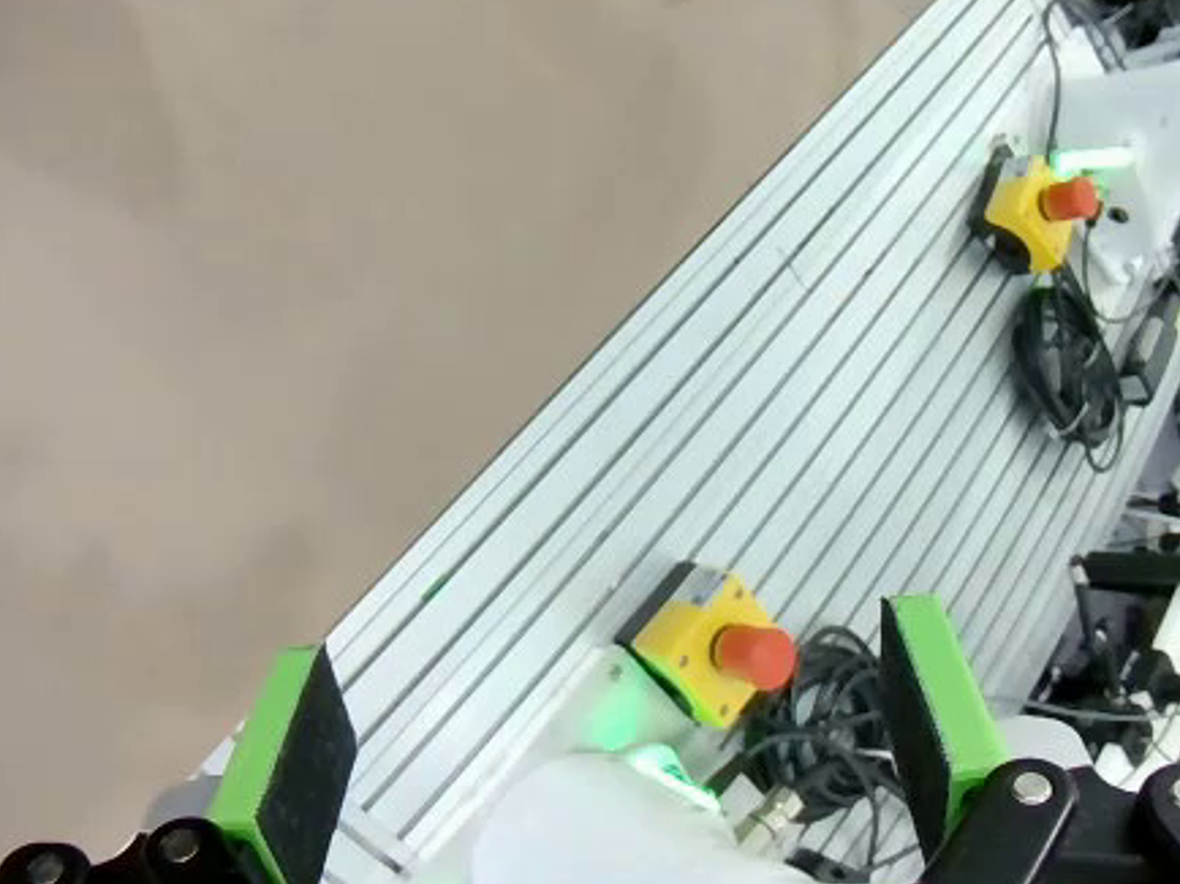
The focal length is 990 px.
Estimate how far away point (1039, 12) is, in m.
0.925
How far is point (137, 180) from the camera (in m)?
0.351
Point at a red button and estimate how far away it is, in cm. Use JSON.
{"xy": [759, 656], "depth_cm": 55.8}
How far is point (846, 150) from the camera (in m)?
0.750
